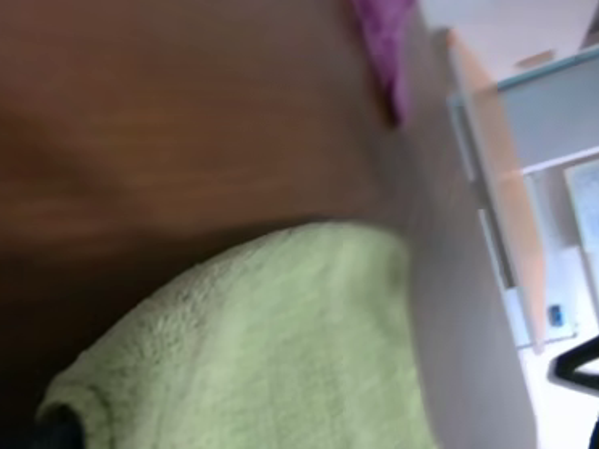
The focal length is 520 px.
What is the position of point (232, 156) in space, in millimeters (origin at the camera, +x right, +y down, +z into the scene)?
(-28, -29, 230)

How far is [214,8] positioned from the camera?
25.0 cm

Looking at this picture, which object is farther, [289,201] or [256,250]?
[289,201]

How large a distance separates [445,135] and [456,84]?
1.446 feet

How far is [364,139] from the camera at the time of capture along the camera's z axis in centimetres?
41.3

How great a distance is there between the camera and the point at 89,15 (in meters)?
0.18

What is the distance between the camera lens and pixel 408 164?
52.3cm

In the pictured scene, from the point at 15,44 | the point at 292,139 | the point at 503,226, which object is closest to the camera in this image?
the point at 15,44

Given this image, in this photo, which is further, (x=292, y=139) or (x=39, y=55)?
(x=292, y=139)

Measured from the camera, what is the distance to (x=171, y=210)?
0.19 metres

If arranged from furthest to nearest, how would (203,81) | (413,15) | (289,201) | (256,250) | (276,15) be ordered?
(413,15), (276,15), (289,201), (203,81), (256,250)

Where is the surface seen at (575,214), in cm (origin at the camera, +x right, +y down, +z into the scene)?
(178.0, -6.4, 321.9)

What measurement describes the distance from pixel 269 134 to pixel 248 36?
5.4 centimetres

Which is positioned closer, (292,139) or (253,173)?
(253,173)

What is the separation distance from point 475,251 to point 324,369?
1.971 ft

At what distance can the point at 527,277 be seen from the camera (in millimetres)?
1379

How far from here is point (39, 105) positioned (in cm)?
14.9

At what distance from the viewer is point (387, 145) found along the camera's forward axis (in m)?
0.47

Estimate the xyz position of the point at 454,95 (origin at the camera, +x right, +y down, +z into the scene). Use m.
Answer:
(0.355, -0.294, 1.174)

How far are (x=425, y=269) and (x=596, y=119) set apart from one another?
10.046 ft

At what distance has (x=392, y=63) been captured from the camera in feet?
1.66

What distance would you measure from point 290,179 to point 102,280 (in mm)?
139

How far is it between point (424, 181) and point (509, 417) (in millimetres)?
380
